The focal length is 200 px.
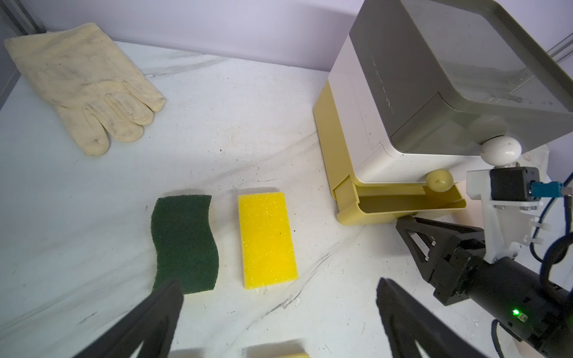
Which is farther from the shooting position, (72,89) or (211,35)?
(211,35)

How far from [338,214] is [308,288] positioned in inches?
4.42

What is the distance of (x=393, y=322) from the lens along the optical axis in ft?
0.275

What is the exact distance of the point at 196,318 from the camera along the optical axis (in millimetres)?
234

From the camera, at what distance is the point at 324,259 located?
0.296 metres

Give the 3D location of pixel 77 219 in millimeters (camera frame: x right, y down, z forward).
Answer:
(-252, 51, 248)

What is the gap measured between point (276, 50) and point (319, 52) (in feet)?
0.337

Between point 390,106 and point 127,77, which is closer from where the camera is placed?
point 390,106

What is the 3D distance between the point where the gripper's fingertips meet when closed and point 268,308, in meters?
0.193

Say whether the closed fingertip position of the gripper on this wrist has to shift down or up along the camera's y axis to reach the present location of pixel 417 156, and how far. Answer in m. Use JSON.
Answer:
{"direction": "up", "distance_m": 0.070}

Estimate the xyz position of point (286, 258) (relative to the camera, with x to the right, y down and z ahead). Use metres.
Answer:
(0.006, 0.102, 0.267)

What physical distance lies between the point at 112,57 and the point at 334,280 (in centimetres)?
50.5

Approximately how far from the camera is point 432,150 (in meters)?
0.219

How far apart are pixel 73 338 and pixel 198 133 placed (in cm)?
26.7

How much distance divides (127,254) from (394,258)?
0.378m

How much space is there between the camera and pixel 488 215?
20.7 cm

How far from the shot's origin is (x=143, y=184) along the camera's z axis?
0.283m

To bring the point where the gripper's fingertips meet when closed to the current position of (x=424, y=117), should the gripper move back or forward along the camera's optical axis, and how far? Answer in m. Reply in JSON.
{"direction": "forward", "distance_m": 0.088}

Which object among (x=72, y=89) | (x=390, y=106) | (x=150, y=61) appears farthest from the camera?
(x=150, y=61)

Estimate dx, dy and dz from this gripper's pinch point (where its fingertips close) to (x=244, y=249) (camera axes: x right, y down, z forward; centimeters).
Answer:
(-4.8, 3.8, 16.3)

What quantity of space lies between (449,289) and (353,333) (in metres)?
0.127

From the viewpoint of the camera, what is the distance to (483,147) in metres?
0.213

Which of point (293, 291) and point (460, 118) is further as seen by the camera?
point (293, 291)

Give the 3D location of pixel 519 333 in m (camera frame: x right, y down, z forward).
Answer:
(0.214, 0.134, 0.181)

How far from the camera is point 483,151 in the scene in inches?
8.36

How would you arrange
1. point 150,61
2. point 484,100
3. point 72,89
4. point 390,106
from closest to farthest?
point 484,100 < point 390,106 < point 72,89 < point 150,61

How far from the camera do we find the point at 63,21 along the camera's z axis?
1.229 feet
